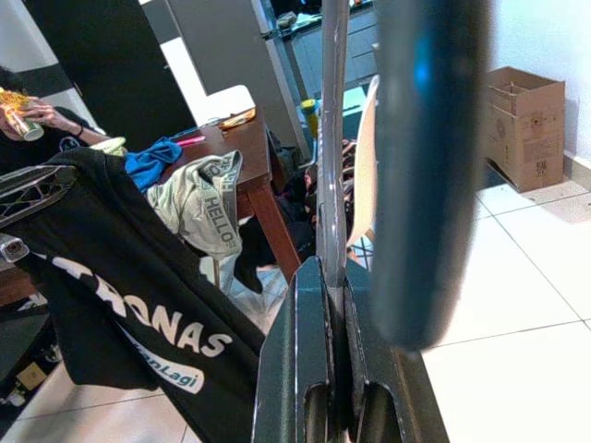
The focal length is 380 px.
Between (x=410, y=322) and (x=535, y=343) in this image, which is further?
(x=535, y=343)

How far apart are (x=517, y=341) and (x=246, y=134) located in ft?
2.86

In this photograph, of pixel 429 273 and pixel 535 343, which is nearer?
pixel 429 273

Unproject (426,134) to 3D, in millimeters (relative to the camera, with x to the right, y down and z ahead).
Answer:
(21, -13, 61)

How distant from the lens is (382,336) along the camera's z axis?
7.3 centimetres

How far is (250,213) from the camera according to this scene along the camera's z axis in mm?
703

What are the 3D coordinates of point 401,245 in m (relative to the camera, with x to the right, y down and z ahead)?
(0.019, 0.006, 0.068)

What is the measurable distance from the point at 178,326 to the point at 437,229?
475 mm

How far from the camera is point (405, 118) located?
0.200 ft

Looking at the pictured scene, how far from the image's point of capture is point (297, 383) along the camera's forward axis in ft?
0.21

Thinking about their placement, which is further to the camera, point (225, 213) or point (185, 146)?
point (185, 146)

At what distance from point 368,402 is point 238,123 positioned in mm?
1071

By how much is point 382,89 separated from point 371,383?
0.165 feet

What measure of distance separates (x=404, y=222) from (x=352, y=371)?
0.03m

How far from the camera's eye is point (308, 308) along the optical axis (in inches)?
3.09

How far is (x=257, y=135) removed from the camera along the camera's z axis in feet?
3.08

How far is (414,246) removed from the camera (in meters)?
0.07

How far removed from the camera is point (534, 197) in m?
1.41

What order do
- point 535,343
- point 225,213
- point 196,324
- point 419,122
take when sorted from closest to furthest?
point 419,122, point 196,324, point 225,213, point 535,343

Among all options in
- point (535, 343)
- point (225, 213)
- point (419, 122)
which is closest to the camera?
point (419, 122)

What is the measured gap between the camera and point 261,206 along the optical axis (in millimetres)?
697

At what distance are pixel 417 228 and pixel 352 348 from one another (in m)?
0.03

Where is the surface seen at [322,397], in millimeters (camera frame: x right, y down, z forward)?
(5, 31, 63)
